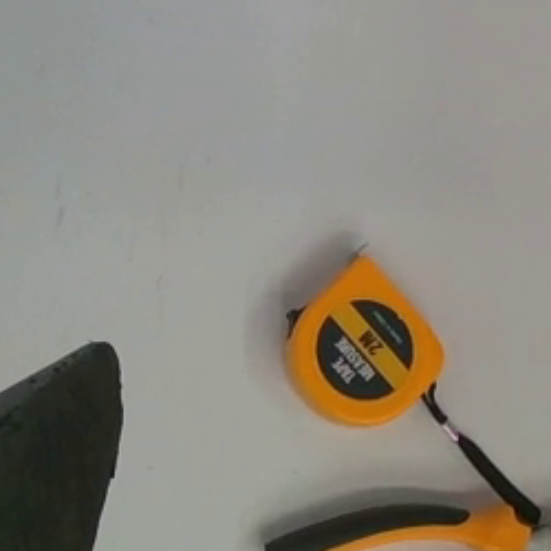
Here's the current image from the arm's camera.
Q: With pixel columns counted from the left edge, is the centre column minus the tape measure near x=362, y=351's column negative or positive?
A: negative
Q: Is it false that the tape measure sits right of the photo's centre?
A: no
